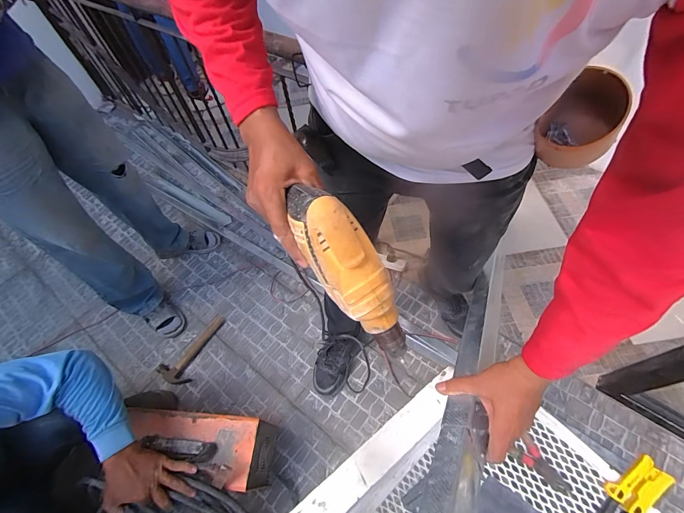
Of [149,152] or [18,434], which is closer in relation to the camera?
[18,434]

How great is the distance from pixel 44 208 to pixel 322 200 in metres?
0.873

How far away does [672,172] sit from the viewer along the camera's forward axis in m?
0.226

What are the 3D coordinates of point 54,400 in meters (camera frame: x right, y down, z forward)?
(-0.577, 0.288, 0.649)

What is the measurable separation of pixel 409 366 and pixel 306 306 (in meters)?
0.439

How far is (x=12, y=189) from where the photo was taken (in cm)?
72.1

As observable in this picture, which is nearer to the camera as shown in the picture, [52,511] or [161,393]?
[52,511]

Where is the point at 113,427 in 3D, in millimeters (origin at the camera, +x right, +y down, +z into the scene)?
(-476, 355, 674)

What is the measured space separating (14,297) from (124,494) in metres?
1.269

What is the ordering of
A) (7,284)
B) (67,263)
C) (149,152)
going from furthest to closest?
(149,152), (7,284), (67,263)

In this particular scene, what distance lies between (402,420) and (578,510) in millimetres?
425

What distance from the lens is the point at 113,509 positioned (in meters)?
0.652

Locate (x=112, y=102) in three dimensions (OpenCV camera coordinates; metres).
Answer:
(-1.512, -1.017, 2.135)

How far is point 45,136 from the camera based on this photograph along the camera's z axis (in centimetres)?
77.9

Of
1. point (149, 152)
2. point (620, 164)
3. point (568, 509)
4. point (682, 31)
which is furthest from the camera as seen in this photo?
point (149, 152)

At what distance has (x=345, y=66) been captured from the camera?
0.835 ft

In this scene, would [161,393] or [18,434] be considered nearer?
[18,434]

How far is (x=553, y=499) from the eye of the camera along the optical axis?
0.633m

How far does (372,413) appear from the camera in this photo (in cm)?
102.9

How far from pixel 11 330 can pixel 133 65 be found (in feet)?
4.251

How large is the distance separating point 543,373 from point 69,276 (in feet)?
5.794

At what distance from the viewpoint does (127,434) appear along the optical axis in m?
0.680

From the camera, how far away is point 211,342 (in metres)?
1.211
